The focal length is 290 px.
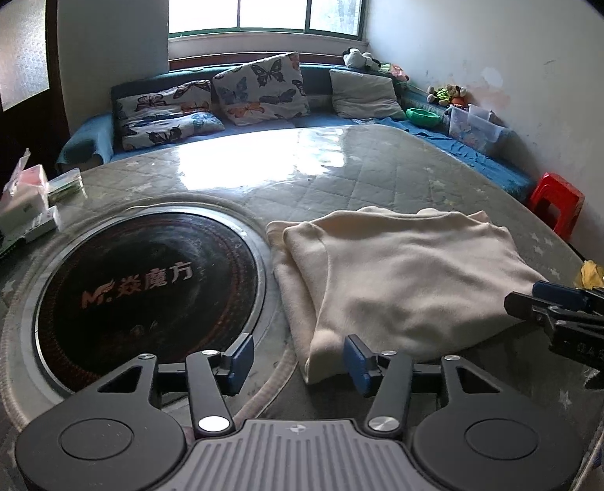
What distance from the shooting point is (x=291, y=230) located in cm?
26.0

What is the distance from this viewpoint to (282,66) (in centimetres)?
172.2

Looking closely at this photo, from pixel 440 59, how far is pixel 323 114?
123.8 centimetres

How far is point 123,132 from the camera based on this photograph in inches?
53.90

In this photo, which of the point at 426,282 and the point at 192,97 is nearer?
the point at 426,282

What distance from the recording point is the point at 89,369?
0.160m

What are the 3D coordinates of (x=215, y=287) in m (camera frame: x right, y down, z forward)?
(-0.073, 0.035, 0.236)

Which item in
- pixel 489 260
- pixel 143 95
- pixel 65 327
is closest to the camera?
pixel 65 327

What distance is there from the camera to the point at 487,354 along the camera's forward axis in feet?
0.629

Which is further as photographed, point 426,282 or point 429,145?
point 429,145

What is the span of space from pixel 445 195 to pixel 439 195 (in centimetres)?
1.3

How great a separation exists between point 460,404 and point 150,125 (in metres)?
1.778

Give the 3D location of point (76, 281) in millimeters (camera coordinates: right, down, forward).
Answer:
(-227, 30, 226)

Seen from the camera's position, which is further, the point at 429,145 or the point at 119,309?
the point at 429,145

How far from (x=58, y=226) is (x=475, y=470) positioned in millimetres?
445

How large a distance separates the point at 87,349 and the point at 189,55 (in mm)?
2657

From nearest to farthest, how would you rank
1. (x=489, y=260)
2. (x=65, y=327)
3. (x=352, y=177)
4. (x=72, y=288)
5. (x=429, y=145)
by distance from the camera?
1. (x=65, y=327)
2. (x=72, y=288)
3. (x=489, y=260)
4. (x=352, y=177)
5. (x=429, y=145)

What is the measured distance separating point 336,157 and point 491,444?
46.1cm

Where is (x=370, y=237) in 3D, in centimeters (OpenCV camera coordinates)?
(6.3, -0.8, 26.3)

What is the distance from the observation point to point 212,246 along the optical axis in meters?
0.277

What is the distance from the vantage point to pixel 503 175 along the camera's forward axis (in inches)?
55.99

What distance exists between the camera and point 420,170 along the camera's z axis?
46.2cm

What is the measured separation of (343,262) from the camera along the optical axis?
23.1 cm
